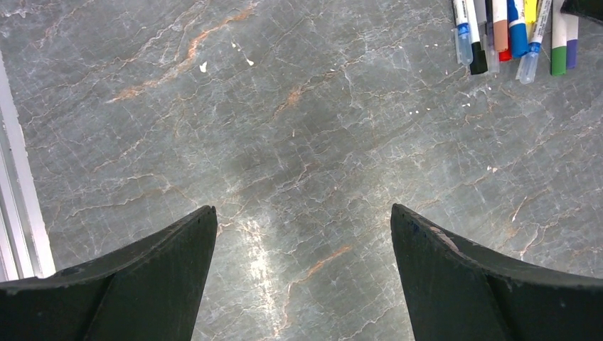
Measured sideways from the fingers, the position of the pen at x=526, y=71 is 0.24 m right.
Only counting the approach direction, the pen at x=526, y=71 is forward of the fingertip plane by 0.21 m.
